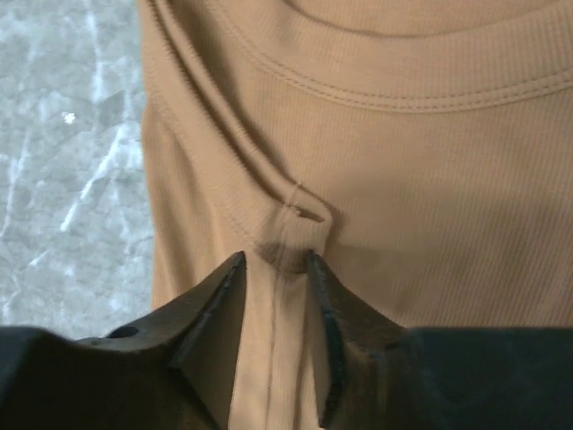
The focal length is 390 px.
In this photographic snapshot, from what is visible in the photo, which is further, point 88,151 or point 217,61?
point 88,151

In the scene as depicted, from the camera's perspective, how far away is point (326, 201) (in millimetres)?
147

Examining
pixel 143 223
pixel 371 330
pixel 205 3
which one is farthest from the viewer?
pixel 143 223

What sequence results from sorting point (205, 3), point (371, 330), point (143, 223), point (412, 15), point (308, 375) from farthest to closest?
1. point (143, 223)
2. point (308, 375)
3. point (205, 3)
4. point (412, 15)
5. point (371, 330)

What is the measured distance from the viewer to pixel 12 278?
0.258 m

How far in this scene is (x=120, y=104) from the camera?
7.17 inches

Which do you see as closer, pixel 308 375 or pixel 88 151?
pixel 308 375

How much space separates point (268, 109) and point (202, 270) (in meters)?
0.078

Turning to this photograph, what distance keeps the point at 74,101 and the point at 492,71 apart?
0.186 m

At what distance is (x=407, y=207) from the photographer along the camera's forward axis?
136 millimetres

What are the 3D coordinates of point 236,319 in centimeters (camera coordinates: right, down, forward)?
(-1.7, 3.4, 12.7)

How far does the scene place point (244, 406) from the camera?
0.609 feet

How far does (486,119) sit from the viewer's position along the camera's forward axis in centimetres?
12.1

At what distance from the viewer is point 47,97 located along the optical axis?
0.655ft

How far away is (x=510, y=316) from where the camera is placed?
0.426 feet

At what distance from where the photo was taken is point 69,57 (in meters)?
0.187

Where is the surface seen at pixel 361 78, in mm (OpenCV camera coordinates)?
(25, -46, 131)

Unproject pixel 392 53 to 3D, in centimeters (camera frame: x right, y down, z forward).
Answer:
(3.5, -5.3, 12.6)

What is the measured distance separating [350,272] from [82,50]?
161mm

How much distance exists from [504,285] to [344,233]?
5.7 centimetres

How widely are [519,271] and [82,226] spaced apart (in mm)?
211

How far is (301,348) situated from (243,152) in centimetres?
8.7

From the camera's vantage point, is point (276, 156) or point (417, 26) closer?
point (417, 26)
